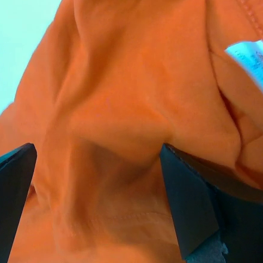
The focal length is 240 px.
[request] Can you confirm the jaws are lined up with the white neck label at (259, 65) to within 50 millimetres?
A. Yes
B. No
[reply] B.
